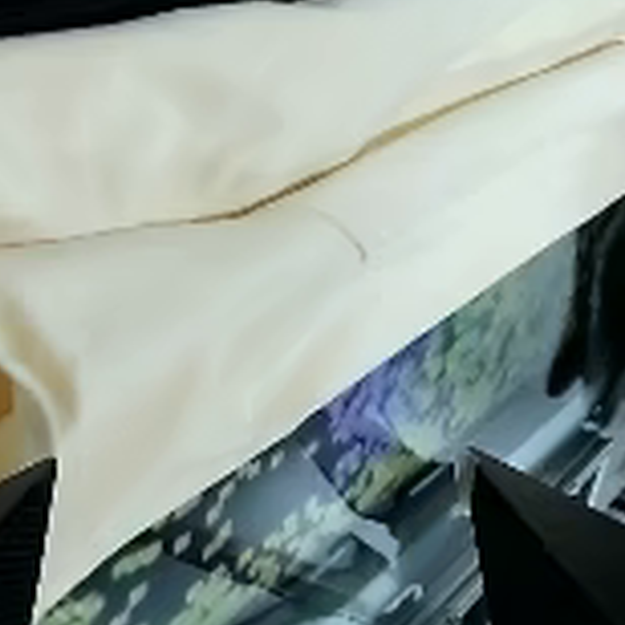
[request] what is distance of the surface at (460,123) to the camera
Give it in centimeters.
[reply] Maybe 40.9cm.
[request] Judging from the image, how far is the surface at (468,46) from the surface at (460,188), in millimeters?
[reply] About 63mm.
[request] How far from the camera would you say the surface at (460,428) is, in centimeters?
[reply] The surface at (460,428) sits about 64.6cm away.
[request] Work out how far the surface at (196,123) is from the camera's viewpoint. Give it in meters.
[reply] That's 0.282m.
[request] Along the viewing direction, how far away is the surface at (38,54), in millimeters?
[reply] Around 233mm.
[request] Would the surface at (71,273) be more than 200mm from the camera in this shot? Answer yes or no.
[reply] Yes
